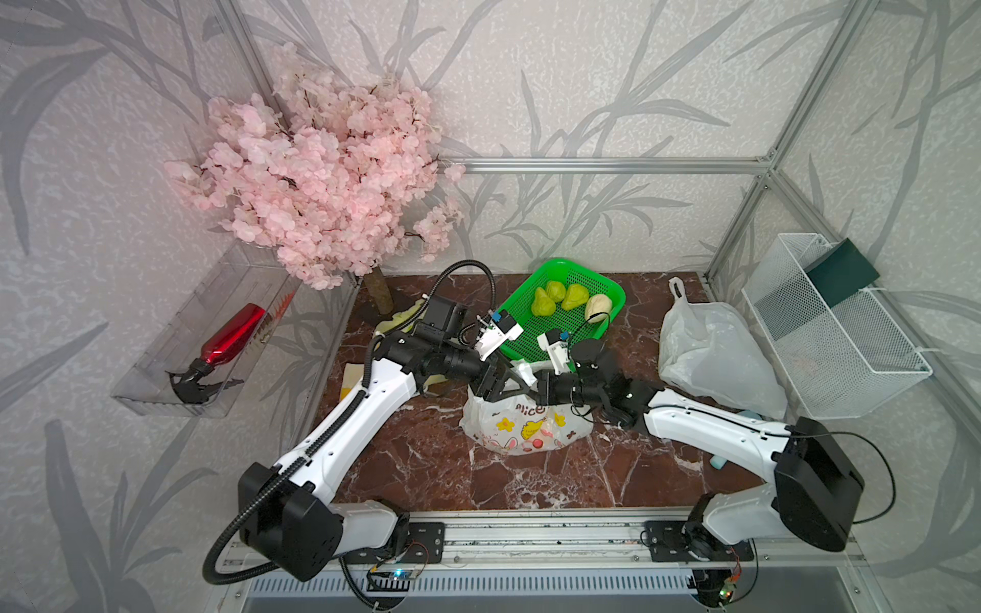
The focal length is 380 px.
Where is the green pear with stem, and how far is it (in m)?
(542, 306), 1.071 m
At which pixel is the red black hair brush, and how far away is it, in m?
(189, 384), 0.596 m
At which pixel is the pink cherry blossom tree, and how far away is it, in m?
(334, 179), 0.732 m
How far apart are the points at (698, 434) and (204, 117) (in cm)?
98.9
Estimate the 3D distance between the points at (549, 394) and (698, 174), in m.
0.750
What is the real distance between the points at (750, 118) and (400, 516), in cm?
113.4
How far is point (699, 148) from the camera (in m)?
0.955
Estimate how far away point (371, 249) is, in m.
0.844
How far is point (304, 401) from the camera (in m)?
1.001
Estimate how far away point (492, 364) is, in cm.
62.7
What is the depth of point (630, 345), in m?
1.059
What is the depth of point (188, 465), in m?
0.658
